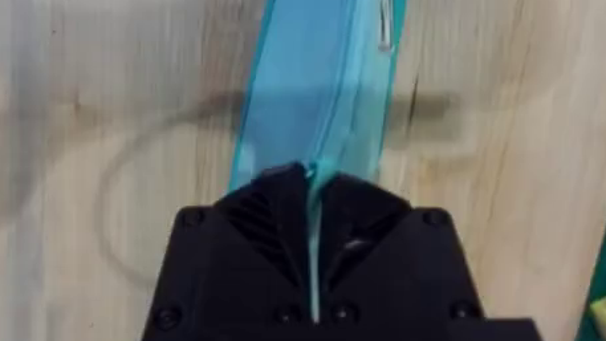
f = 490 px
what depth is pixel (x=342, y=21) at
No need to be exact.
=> That's 9 inches.
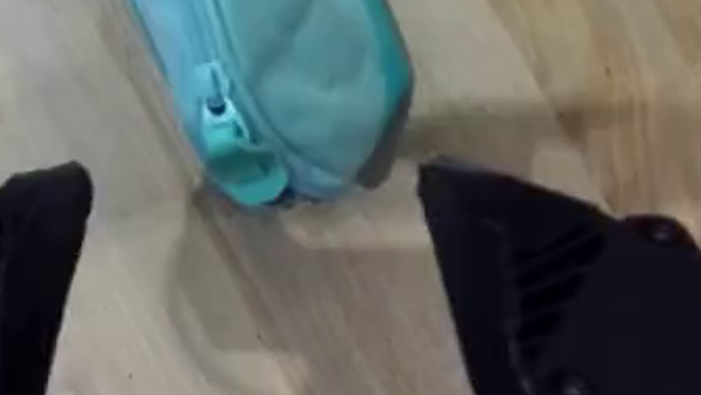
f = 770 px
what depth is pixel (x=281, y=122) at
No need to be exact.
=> That's 8 inches.
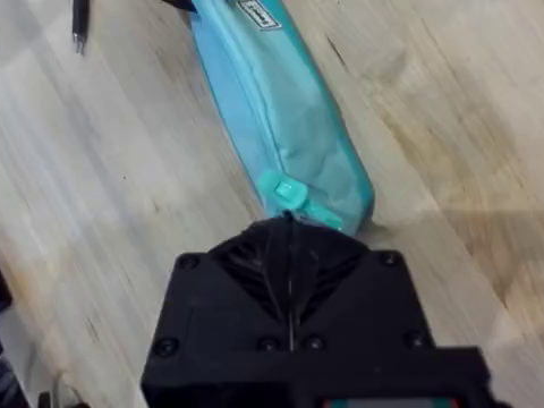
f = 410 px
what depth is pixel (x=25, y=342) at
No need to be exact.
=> That's 17 inches.
